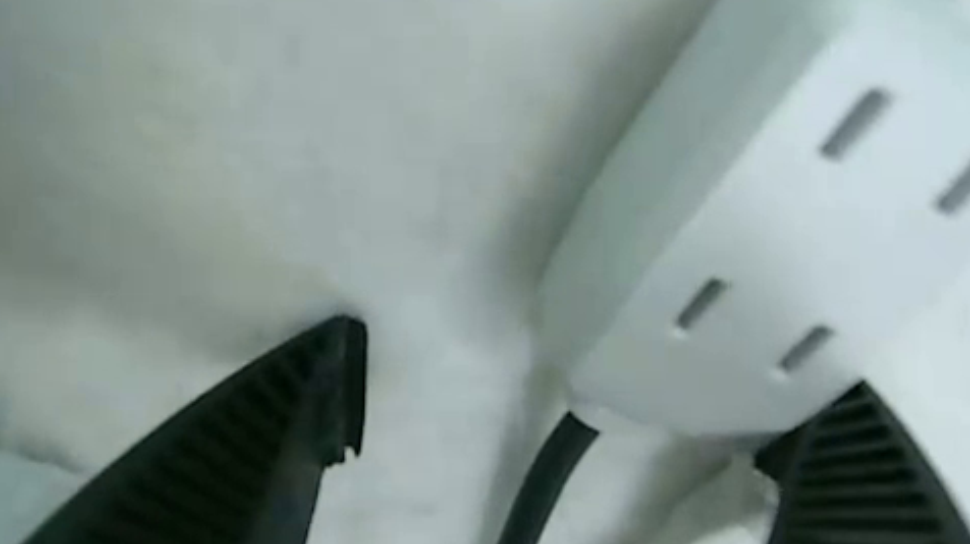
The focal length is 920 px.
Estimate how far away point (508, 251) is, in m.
0.126
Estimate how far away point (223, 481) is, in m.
0.098
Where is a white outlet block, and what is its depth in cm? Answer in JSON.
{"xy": [840, 139], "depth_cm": 9.3}
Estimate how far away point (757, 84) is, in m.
0.092
